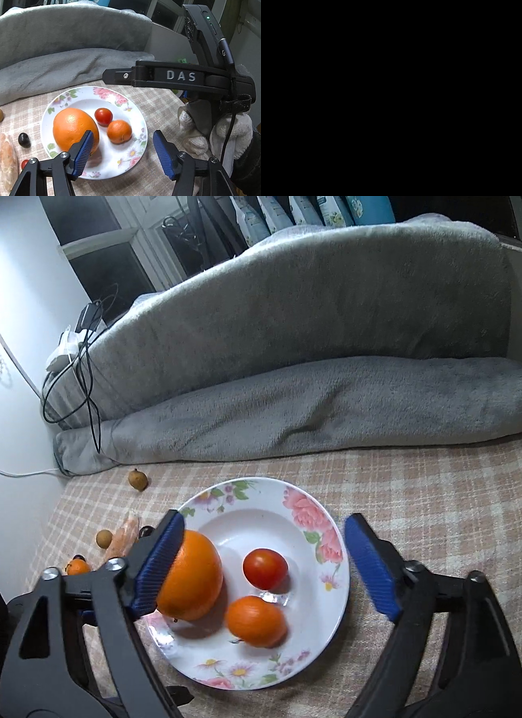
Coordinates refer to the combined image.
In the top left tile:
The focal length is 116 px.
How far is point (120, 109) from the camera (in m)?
0.23
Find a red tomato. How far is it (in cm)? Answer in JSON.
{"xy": [103, 116], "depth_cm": 18.9}
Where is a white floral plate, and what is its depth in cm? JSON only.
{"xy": [137, 109], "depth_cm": 22.2}
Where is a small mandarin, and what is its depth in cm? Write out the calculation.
Location: (119, 131)
Opposite edges: (107, 135), (131, 128)
Size in the image = √((131 - 107)² + (135 - 128)²) = 25 px
Real size ≈ 3.9 cm
Distance = focal length × real size / size in the image = 116 × 3.9 / 25 = 18.1 cm
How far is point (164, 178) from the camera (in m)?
0.16
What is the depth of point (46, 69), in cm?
21.6
